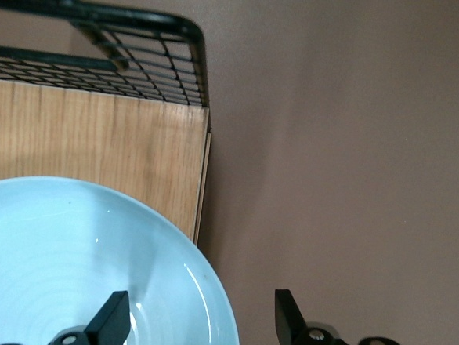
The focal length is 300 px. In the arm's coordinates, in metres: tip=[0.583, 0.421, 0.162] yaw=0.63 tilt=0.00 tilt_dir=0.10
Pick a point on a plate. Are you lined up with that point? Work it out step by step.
Plate: at (64, 267)
Going straight down, the gripper lands at: (202, 299)
Gap right in the picture ~ -0.071 m
Gap up in the picture ~ 0.022 m
Picture right, in the arm's axes = (cos(yaw), sin(yaw)) = (cos(0.63), sin(0.63)) = (0.808, 0.589)
Picture up, in the arm's axes = (-sin(yaw), cos(yaw)) = (-0.589, 0.808)
Move = gap right * picture right + gap up * picture up = -0.071 * (0.808, 0.589) + 0.022 * (-0.589, 0.808) = (-0.070, -0.024) m
Goal = tip + move = (0.583, 0.421) + (-0.070, -0.024) = (0.513, 0.397) m
Distance to move = sqrt((-0.070)**2 + (-0.024)**2) = 0.074 m
Lined up (within 0.02 m)? 0.074 >= 0.02, so no
